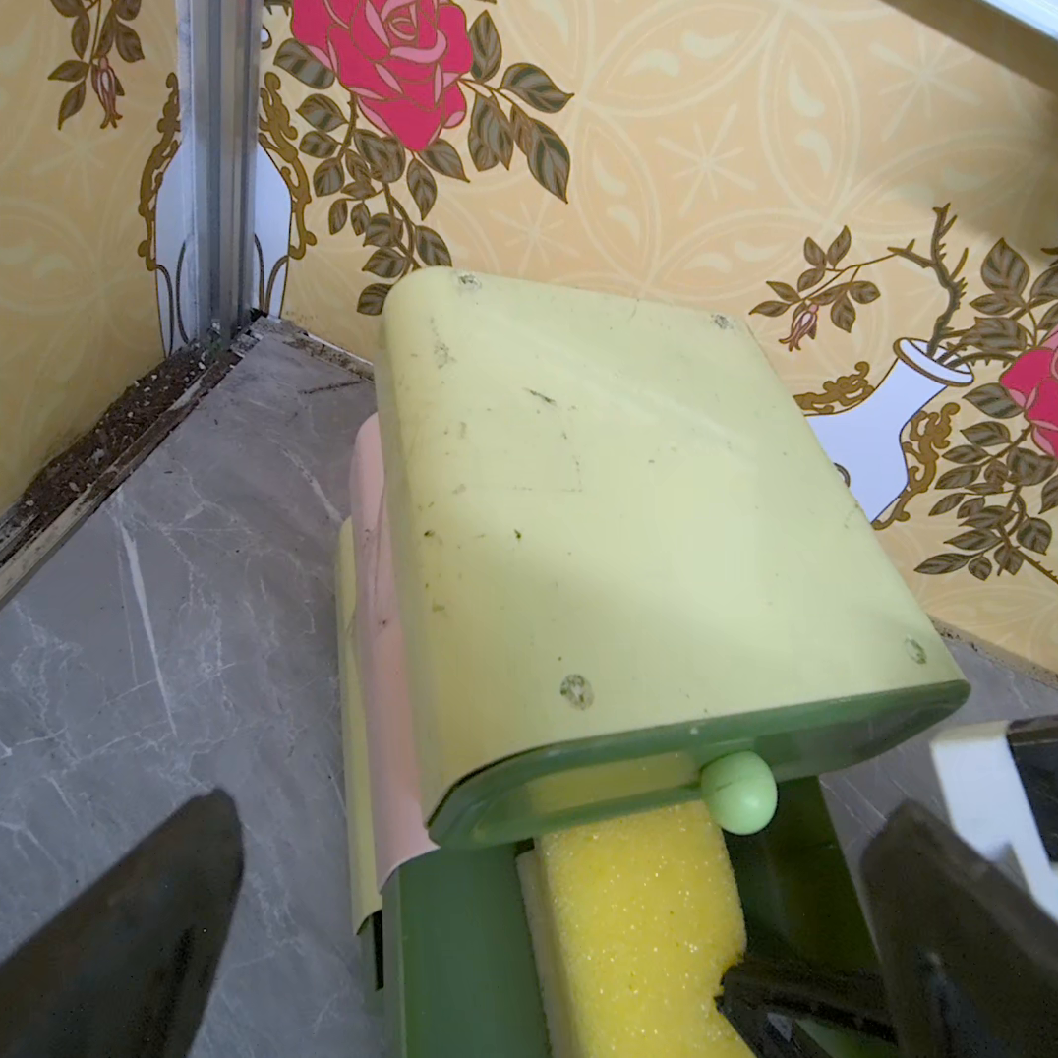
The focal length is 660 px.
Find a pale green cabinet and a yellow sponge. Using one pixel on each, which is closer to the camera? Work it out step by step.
Pale green cabinet: pixel (615, 525), depth ≈ 22.0 cm
Yellow sponge: pixel (633, 912), depth ≈ 24.5 cm
Comparison: 22.0 < 24.5
Closer: pale green cabinet
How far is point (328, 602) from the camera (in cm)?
42.0
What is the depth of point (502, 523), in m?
0.206
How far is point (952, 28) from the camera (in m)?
0.373
